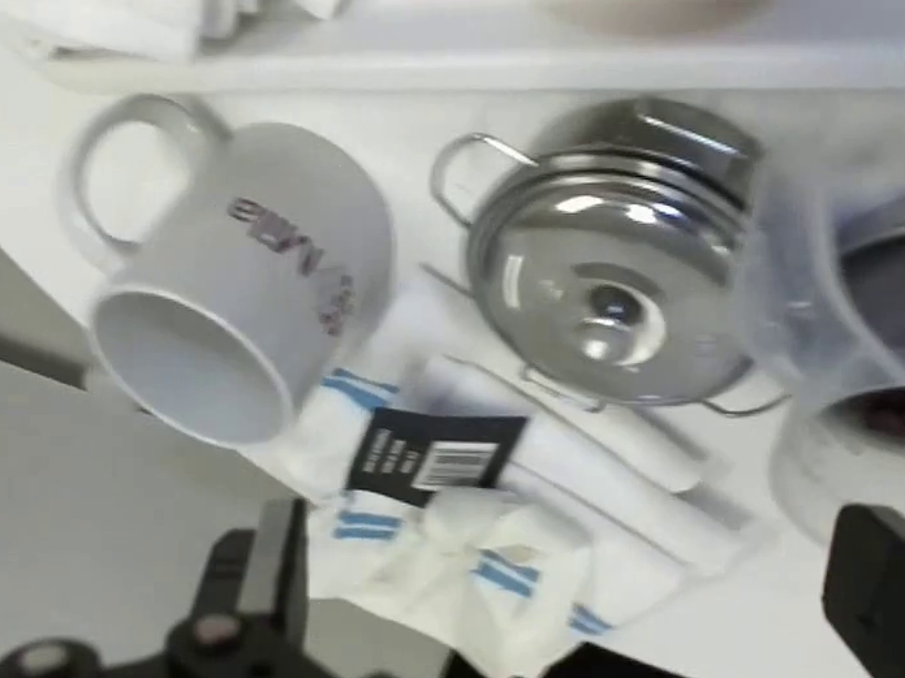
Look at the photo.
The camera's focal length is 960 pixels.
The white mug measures 4in across.
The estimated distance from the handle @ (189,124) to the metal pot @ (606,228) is 6in.
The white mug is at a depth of 12in.
